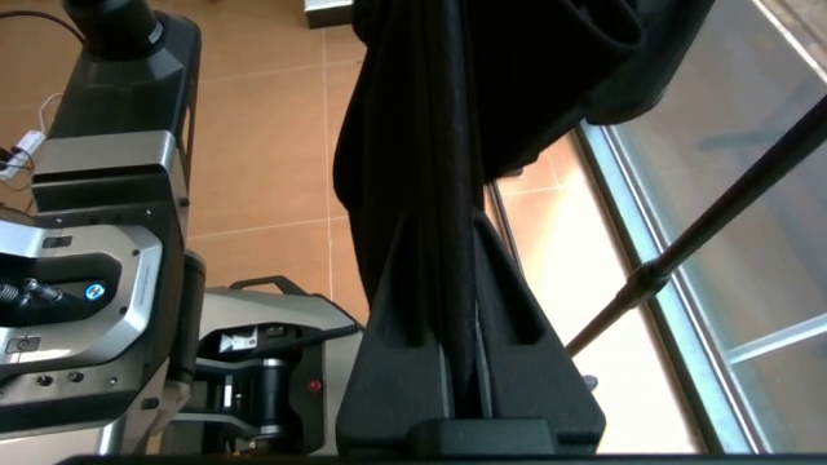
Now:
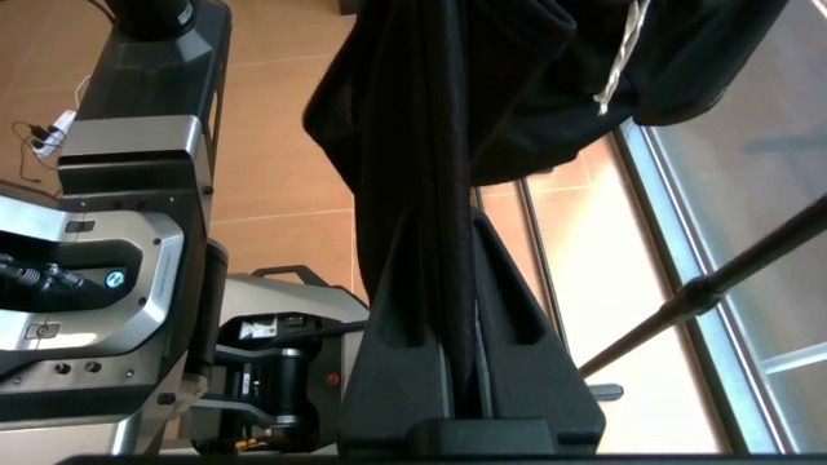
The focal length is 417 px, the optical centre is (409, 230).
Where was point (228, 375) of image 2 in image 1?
[209, 388]
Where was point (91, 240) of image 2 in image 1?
[69, 255]
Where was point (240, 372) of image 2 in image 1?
[222, 385]
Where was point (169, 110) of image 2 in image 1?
[143, 126]
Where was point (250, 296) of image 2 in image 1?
[228, 308]
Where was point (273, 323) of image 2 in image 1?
[253, 334]
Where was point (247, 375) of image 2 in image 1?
[229, 387]
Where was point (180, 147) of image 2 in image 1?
[155, 162]
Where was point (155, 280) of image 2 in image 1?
[135, 290]
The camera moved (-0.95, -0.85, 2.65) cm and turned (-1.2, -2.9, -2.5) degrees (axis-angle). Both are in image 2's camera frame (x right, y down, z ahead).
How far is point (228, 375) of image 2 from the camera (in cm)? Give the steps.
Match in image 1: (209, 388)
Lens distortion: small
Without the rotation = (209, 388) rotated by (1.2, 2.9, 2.5) degrees = (229, 367)
Shift in y = 367 − 375 = -8 px, too small to triangulate
Depth by eye ≈ 92.9 cm
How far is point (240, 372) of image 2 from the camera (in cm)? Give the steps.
Match in image 1: (222, 385)
Lens distortion: small
Without the rotation = (222, 385) rotated by (1.2, 2.9, 2.5) degrees = (242, 364)
Shift in y = 364 − 372 = -8 px, too small to triangulate
Depth by eye ≈ 91.1 cm
